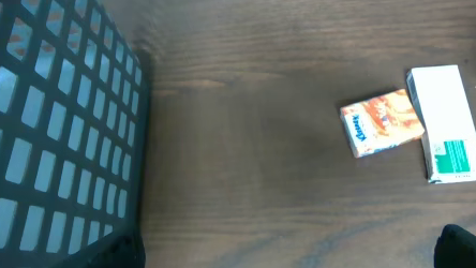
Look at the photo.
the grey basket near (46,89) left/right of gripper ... left
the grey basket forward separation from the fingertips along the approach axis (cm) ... 15.1
